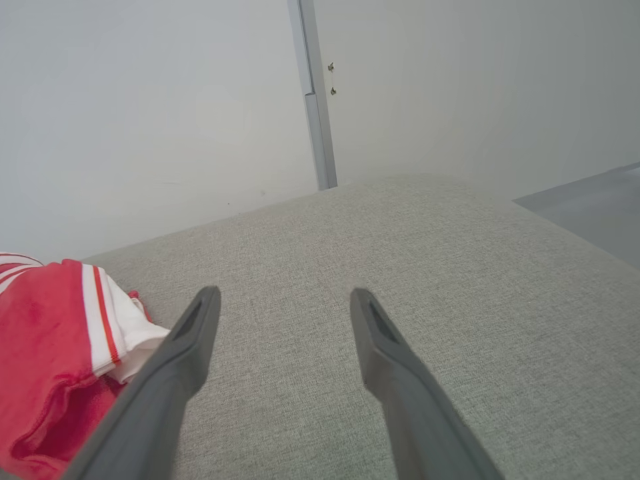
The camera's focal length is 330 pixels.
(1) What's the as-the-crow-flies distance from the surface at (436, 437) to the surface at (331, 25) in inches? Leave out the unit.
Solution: 24.9
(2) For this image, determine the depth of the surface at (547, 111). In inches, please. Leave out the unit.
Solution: 31.6
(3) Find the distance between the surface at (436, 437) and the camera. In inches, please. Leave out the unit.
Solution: 2.5
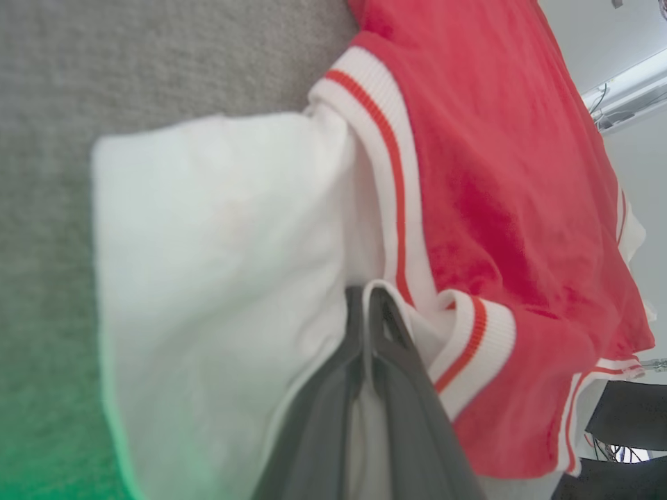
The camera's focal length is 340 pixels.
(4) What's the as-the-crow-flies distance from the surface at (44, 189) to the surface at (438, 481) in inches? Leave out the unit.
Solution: 2.8
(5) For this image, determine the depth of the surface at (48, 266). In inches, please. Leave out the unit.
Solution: 2.0
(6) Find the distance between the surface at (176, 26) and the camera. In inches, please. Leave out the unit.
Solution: 2.5
